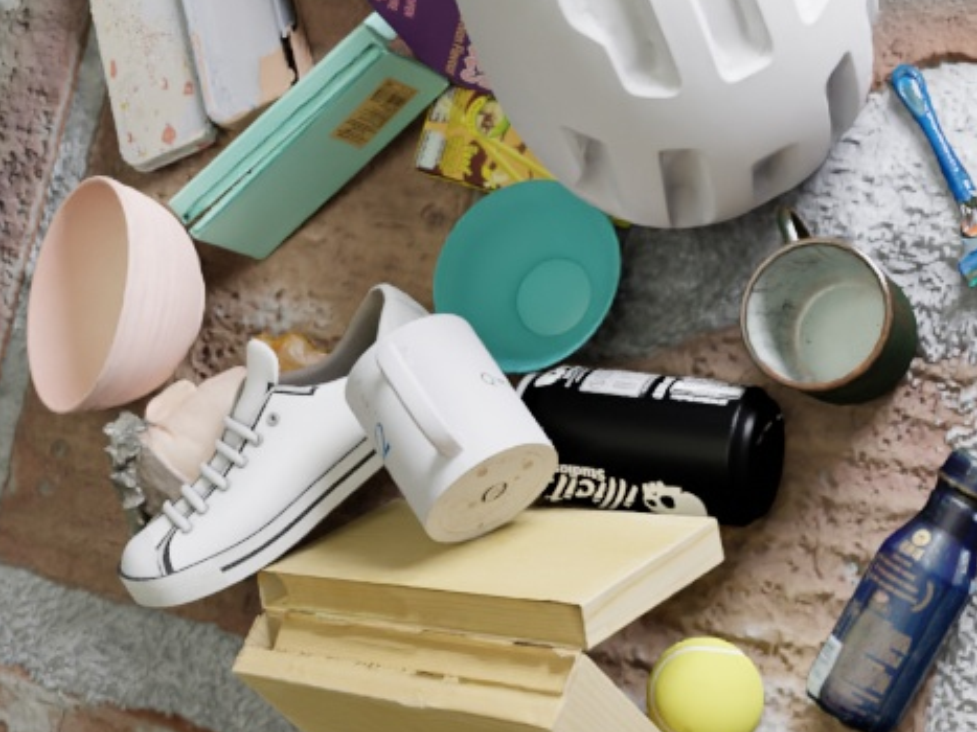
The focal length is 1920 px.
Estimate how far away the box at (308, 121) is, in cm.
122.4
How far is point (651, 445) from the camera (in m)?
1.062
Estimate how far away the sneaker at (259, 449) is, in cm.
114.0
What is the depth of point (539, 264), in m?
1.139
